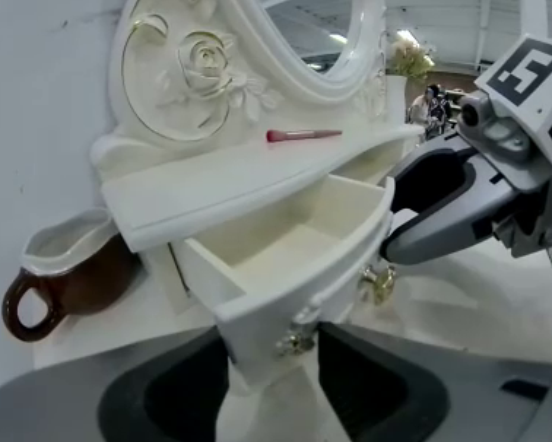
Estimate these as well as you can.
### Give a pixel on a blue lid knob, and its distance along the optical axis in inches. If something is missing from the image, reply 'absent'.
absent

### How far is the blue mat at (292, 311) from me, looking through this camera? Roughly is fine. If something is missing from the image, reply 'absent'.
absent

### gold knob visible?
Yes.

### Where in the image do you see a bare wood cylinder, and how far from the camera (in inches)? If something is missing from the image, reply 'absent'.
absent

